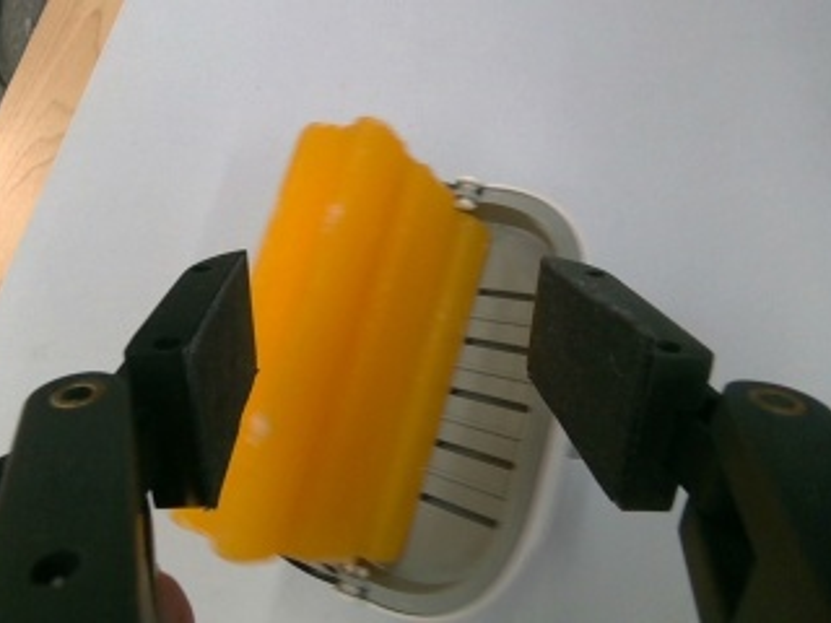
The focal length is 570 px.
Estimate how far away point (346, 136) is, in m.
0.144
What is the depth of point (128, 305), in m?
0.236
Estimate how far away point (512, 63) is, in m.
0.233
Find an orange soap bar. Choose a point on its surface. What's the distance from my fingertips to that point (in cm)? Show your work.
Where the fingertips would meet: pixel (380, 287), depth ≈ 10.8 cm
Orange soap bar: pixel (372, 253), depth ≈ 14.5 cm
Ahead = object depth − fingertip depth = 14.5 − 10.8 = 3.7 cm
Right of the fingertips ≈ 0.0 cm
Down from the fingertips ≈ -1.0 cm
Total distance = √(ahead² + right² + down²) = √(3.7² + 0.0² + (-1.0)²) = 3.8 cm
